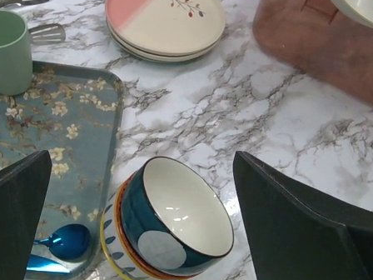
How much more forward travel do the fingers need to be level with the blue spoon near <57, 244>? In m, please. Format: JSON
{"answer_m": 0.044}

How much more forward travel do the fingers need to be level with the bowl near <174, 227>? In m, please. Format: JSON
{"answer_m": 0.022}

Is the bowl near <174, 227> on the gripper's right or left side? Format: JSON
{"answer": "right"}

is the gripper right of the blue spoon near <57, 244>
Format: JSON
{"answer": true}

